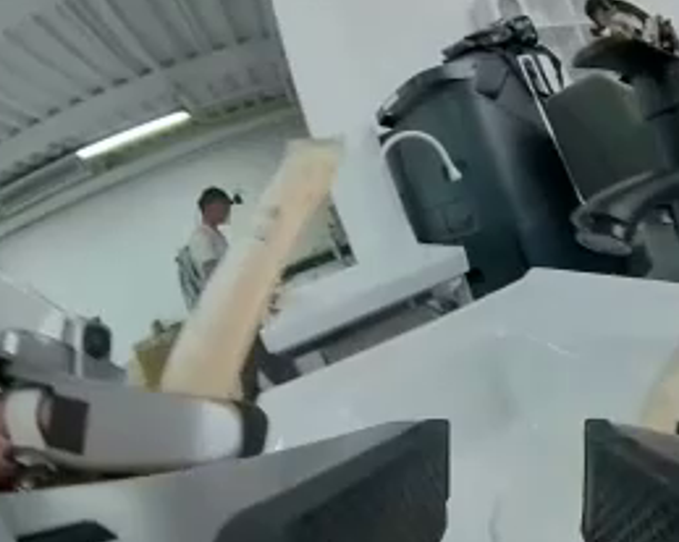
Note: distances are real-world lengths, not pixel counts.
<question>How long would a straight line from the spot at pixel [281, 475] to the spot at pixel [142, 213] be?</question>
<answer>About 504 cm.</answer>
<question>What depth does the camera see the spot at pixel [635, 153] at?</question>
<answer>About 78 cm.</answer>
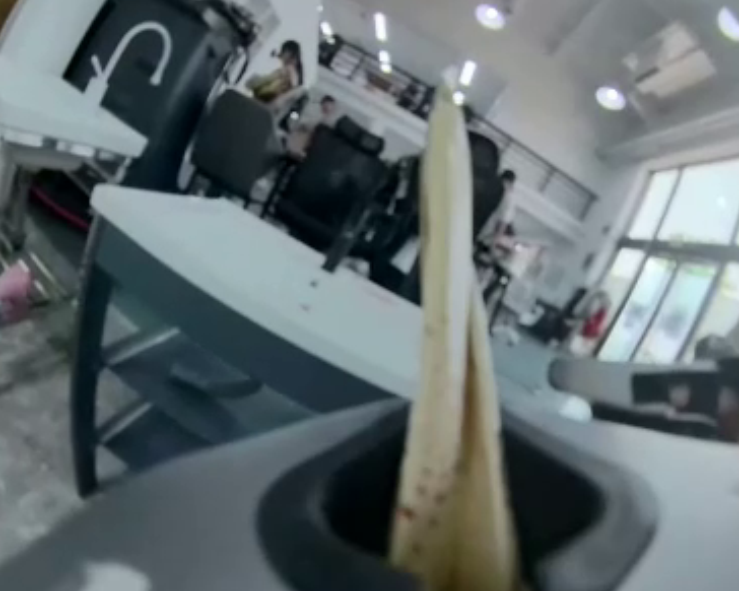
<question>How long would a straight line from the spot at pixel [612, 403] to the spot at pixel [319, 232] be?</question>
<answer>About 131 cm.</answer>
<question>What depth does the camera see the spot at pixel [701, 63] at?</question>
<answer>About 186 cm.</answer>
